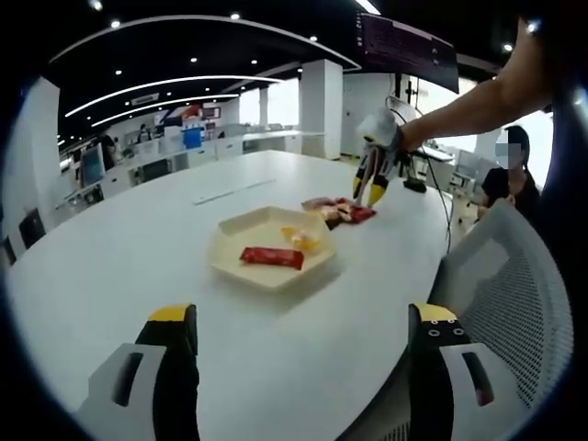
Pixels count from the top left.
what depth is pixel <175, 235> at 36.5 centimeters
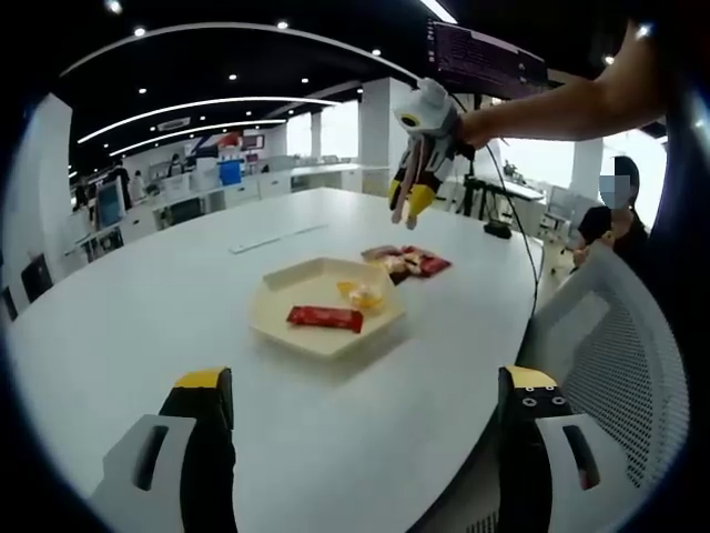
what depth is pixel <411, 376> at 22.9 centimeters
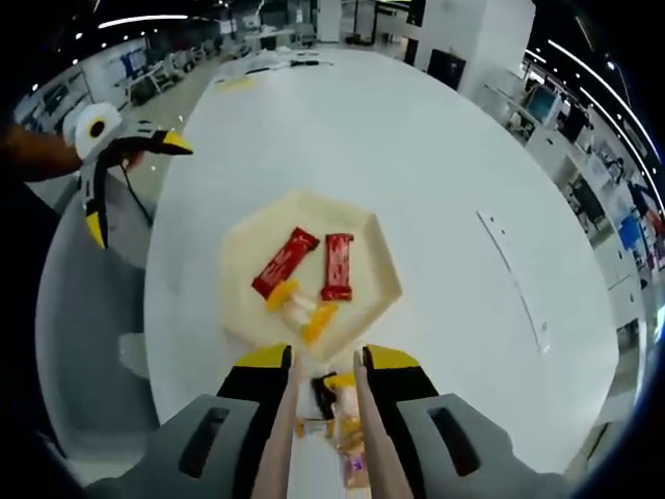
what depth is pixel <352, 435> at 16.9 centimeters
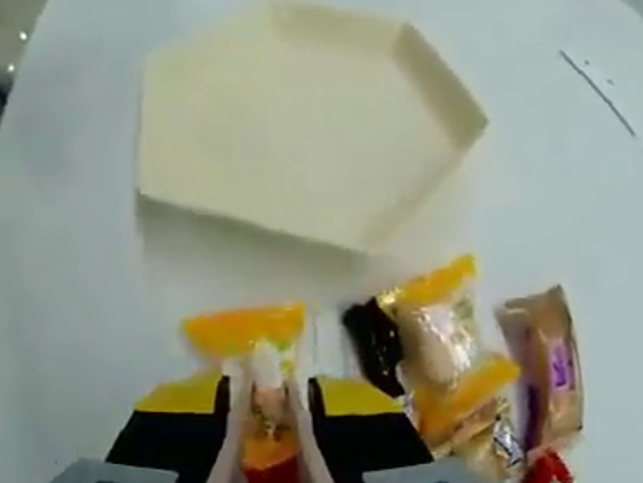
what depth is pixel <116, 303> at 16.9 centimeters
